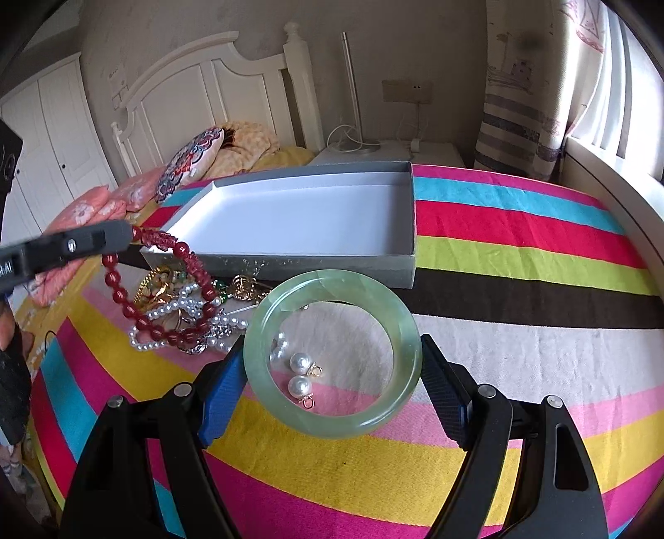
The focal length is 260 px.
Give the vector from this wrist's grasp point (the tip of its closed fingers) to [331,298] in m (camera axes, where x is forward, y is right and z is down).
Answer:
(-0.008, -0.002, -0.025)

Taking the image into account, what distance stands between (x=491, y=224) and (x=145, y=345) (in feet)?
1.134

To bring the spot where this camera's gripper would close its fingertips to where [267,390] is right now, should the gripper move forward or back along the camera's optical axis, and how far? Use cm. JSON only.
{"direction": "back", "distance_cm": 4.0}

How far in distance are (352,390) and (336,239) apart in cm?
14.2

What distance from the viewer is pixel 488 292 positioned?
166mm

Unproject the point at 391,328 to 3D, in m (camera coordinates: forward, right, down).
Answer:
(0.110, 0.025, 0.024)

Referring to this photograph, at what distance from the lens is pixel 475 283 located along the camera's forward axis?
0.174 m

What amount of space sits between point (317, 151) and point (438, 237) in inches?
35.56

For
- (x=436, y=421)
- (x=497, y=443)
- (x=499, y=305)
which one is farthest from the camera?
(x=499, y=305)

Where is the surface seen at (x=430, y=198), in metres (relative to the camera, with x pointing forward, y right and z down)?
(0.267, 0.110, -0.086)

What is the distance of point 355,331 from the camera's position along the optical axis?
0.521 ft

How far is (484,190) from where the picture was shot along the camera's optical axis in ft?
0.880

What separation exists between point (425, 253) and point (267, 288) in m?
0.134

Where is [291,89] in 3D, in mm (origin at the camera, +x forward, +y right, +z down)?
(817, -167, -737)

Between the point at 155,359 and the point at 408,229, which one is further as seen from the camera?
the point at 408,229

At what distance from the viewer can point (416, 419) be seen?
11.7cm

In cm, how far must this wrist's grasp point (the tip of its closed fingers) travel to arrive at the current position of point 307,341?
3.5

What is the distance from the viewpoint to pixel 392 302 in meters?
0.115

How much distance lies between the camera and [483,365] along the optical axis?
13.0cm

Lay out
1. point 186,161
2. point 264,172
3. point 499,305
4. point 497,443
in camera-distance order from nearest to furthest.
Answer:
point 497,443 → point 499,305 → point 264,172 → point 186,161

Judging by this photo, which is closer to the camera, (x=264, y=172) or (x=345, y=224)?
(x=345, y=224)

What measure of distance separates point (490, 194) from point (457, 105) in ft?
2.425

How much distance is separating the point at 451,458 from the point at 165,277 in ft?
0.915

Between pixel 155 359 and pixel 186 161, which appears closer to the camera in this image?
pixel 155 359

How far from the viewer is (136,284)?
250 millimetres

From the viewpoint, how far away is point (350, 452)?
0.360ft

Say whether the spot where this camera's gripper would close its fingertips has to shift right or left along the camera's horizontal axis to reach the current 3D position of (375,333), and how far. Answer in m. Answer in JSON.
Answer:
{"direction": "right", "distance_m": 0.025}
